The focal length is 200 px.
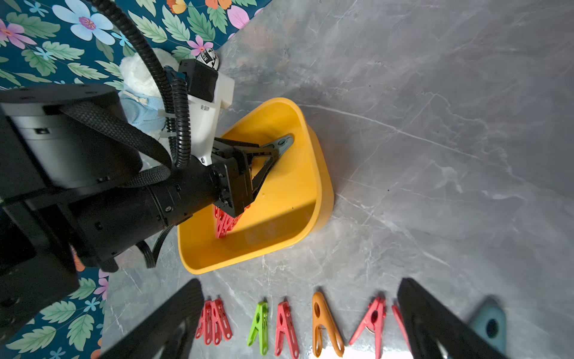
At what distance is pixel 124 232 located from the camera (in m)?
0.143

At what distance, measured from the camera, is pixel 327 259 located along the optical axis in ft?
0.799

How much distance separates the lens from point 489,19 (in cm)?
20.0

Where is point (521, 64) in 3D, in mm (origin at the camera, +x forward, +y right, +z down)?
(181, 206, -94)

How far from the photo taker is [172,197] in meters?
0.167

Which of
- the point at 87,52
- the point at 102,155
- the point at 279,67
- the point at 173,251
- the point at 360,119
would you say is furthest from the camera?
the point at 87,52

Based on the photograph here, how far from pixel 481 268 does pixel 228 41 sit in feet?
1.774

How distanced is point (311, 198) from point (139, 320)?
478 mm

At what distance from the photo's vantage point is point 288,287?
264mm

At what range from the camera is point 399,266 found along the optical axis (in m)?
0.204

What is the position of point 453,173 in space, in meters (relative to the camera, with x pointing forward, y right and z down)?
(0.195, 0.153, -0.002)

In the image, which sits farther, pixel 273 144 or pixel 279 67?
pixel 279 67

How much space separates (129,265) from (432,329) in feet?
2.146

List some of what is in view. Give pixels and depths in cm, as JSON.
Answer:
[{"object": "pale teal clothespin", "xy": [281, 144], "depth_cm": 29.7}]

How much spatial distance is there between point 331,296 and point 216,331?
20.3 cm

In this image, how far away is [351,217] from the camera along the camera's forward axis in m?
0.237

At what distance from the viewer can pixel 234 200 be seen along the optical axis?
206 millimetres

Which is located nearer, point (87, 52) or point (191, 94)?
point (191, 94)
